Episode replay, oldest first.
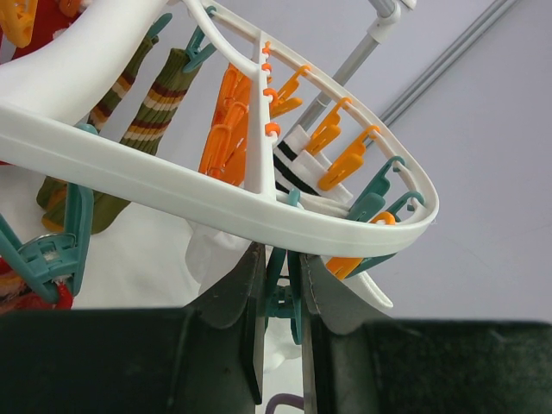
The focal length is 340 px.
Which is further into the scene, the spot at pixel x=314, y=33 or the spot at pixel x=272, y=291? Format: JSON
{"value": "spot at pixel x=314, y=33"}
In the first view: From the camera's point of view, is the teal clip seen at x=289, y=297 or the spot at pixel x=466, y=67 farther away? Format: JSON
{"value": "spot at pixel x=466, y=67"}
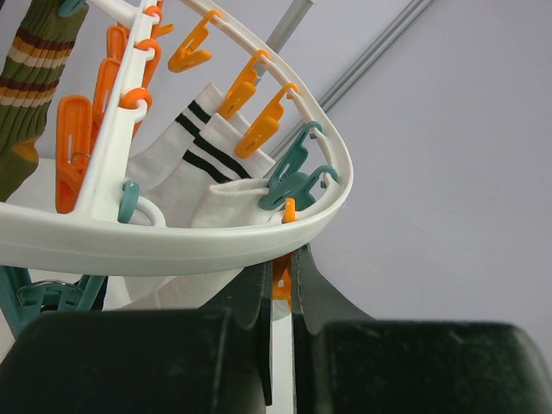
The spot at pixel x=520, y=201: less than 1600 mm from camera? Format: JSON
{"value": true}
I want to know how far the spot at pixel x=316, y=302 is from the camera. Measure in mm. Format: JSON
{"value_mm": 83}
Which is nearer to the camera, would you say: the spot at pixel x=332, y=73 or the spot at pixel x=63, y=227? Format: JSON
{"value": "spot at pixel x=63, y=227"}
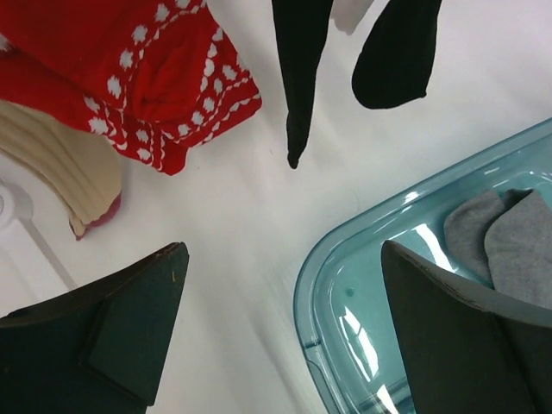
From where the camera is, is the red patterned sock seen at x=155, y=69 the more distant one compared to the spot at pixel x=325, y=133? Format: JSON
{"value": false}
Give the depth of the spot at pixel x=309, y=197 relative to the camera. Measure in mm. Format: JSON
{"value_mm": 379}
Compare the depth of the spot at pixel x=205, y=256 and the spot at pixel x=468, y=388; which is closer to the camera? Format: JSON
{"value": "spot at pixel x=468, y=388"}
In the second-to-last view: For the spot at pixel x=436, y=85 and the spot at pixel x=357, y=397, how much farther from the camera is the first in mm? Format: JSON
{"value_mm": 738}
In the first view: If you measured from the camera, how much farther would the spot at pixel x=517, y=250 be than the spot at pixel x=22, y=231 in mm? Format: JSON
{"value_mm": 251}
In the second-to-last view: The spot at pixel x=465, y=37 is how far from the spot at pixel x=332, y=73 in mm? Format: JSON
{"value_mm": 301}
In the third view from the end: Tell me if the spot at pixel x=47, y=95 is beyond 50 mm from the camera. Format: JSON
{"value": true}
